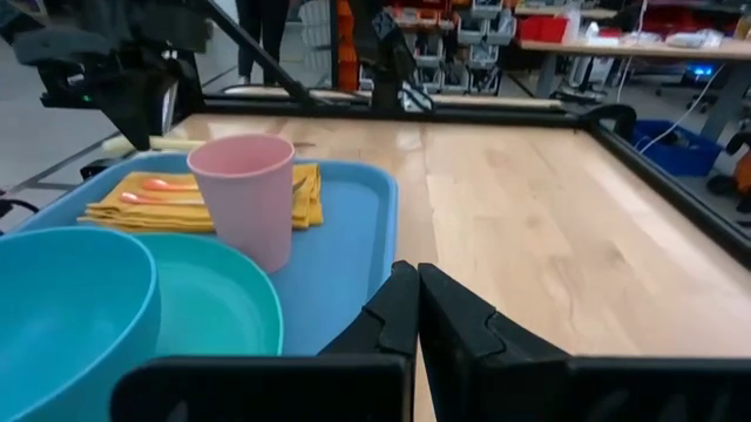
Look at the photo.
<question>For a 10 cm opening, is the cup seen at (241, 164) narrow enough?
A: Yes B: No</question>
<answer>A</answer>
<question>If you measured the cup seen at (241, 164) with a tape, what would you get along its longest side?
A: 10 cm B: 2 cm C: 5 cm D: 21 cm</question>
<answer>A</answer>
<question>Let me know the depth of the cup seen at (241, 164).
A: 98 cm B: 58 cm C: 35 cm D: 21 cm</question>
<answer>C</answer>
